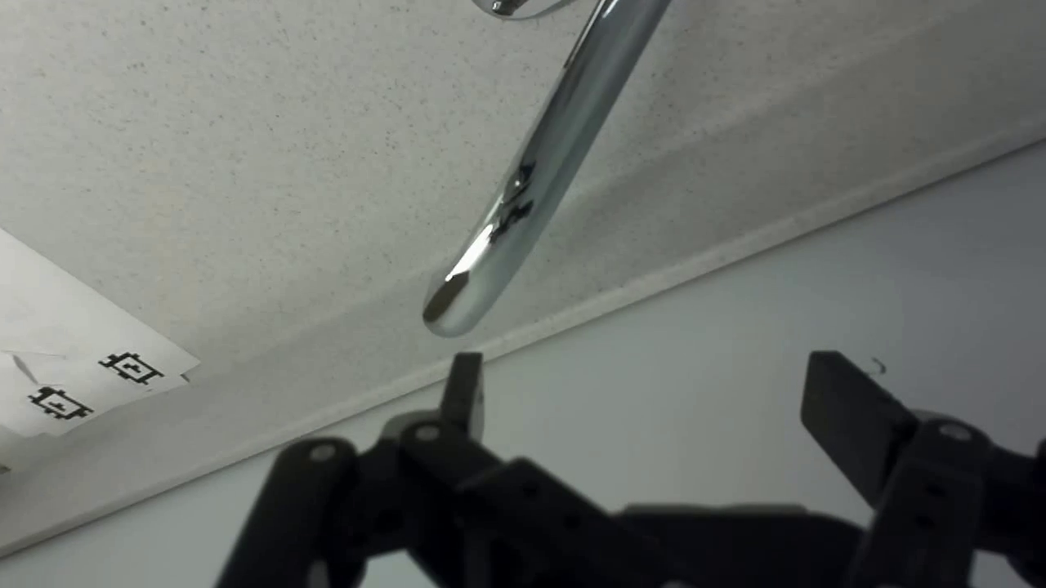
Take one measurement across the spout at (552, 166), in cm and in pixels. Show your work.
Real span ≈ 2.4 cm
Opposite edges: (521, 148), (573, 179)
Apparent span = √((573 − 521)² + (179 − 148)²) = 61 px
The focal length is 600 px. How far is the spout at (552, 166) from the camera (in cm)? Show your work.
Depth = focal length × real span ÷ apparent span = 600 × 2.4 ÷ 61 = 23.6 cm
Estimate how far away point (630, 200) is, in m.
0.36
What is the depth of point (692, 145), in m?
0.36
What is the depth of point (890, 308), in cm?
23.9
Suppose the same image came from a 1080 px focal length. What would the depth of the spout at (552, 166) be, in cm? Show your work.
Depth = focal length × real span ÷ apparent span = 1080 × 2.4 ÷ 61 = 42.5 cm
